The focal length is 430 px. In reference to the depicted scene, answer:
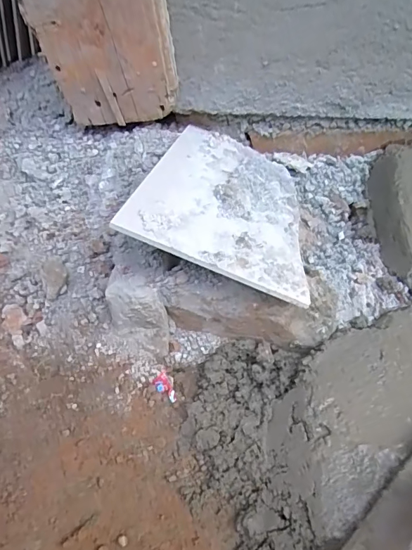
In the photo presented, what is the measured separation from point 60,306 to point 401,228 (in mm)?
507

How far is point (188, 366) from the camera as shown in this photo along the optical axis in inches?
22.63

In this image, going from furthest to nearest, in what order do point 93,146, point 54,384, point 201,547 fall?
point 93,146 → point 54,384 → point 201,547

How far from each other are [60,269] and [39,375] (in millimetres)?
148

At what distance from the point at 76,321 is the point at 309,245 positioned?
36.1 centimetres

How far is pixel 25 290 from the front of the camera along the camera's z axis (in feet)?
2.182

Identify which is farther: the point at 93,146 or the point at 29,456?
the point at 93,146

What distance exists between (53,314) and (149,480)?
270mm

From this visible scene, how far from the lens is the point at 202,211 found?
1.768 feet

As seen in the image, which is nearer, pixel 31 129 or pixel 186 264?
pixel 186 264

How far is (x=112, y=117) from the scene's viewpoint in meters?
0.692

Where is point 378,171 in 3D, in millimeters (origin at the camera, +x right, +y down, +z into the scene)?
(290, -175, 706)

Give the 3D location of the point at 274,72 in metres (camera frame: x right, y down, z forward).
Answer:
(0.102, -0.298, 0.621)

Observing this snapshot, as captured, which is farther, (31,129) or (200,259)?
(31,129)

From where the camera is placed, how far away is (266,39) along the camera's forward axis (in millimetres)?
580

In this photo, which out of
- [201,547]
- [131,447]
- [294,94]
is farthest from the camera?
[294,94]

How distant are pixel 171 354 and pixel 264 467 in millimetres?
181

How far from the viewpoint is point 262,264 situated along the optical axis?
0.497 metres

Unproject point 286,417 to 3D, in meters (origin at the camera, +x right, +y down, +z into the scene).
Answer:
(0.093, 0.163, 0.496)

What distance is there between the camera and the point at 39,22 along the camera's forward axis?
1.883 feet

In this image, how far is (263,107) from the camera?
0.674 metres

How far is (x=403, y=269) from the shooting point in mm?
589

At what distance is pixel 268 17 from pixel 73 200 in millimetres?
403
